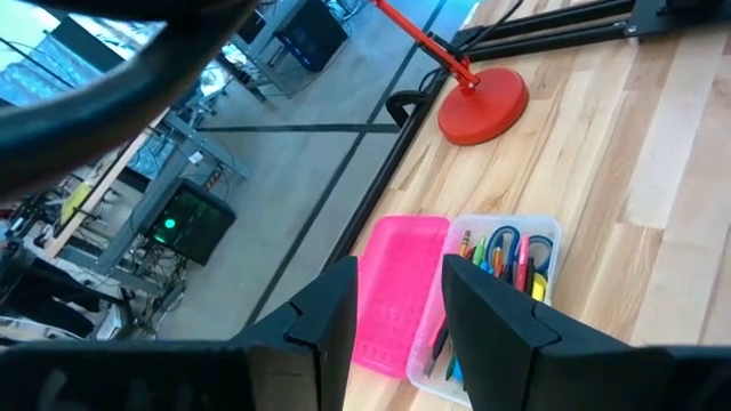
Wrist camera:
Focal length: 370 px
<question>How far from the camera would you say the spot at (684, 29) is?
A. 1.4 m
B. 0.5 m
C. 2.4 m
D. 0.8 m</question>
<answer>B</answer>
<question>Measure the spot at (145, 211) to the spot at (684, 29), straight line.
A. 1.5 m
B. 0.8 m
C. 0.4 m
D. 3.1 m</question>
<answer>D</answer>
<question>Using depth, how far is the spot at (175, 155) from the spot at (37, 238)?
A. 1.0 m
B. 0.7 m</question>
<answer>A</answer>
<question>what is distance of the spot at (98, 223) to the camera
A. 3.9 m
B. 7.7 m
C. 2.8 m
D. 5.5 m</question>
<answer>C</answer>
